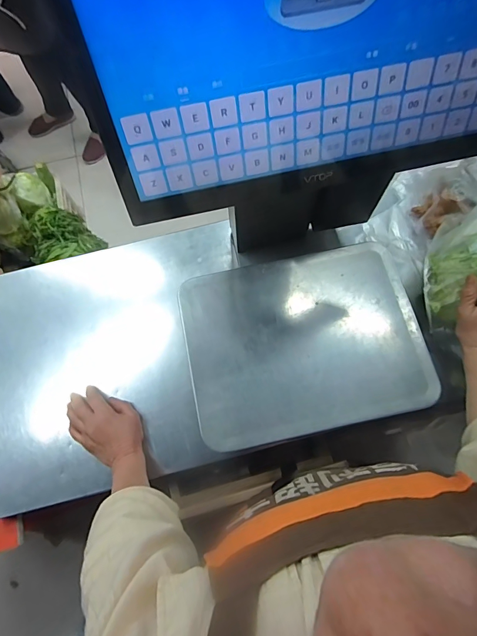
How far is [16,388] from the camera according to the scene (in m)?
0.67

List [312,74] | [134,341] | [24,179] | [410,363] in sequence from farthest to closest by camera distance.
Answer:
[24,179]
[134,341]
[410,363]
[312,74]

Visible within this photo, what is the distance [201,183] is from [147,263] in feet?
1.49

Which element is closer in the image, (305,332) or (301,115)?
(301,115)

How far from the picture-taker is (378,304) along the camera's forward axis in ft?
2.03

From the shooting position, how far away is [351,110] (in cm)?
31.6

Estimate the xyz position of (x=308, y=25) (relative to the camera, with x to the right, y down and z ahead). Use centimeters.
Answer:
(5.2, -21.7, 26.8)

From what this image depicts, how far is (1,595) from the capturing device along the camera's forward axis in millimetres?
1369

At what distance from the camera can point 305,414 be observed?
568 mm

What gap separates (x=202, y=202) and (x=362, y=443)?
0.95 metres

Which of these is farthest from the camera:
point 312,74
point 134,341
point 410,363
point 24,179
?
point 24,179

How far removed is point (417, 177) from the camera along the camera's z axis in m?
0.75

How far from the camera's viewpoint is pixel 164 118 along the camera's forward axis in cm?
29.3

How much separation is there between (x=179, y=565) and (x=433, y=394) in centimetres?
43.0

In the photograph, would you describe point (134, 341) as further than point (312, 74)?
Yes

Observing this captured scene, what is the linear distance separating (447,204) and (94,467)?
830 mm

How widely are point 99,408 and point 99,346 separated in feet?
0.44

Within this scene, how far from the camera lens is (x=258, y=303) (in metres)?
0.62

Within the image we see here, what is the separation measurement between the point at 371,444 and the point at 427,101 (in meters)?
1.09

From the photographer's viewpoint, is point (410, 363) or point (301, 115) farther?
point (410, 363)

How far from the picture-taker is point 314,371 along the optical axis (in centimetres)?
58.9

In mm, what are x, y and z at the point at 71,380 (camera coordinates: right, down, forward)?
(-313, 118, 676)

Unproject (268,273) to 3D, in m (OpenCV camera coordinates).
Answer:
(0.054, -0.079, 0.641)
